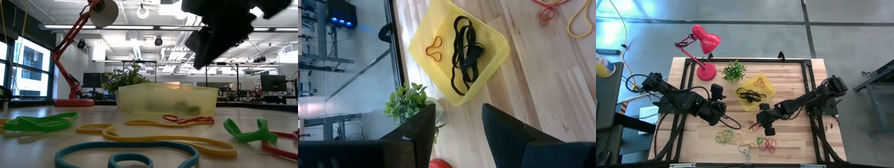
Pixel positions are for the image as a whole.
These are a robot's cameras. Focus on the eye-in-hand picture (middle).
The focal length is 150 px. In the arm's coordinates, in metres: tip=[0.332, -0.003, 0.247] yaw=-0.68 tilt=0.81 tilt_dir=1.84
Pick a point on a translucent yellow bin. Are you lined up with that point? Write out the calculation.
Translucent yellow bin: at (489, 70)
Spot straight below the gripper: (536, 102)
Offset right in the image ~ -0.077 m
Offset up in the image ~ 0.069 m
Image right, in the arm's axes = (cos(yaw), sin(yaw)) = (cos(-0.68), sin(-0.68)) = (0.778, -0.629)
Image up, in the arm's axes = (-sin(yaw), cos(yaw)) = (0.629, 0.778)
Move = offset right * image right + offset up * image up = -0.077 * (0.778, -0.629) + 0.069 * (0.629, 0.778) = (-0.017, 0.102) m
Goal = tip + move = (0.332, -0.003) + (-0.017, 0.102) = (0.315, 0.099) m
Distance to move = sqrt((-0.017)**2 + 0.102**2) = 0.103 m
Lined up (within 0.02 m)? 0.103 >= 0.02, so no
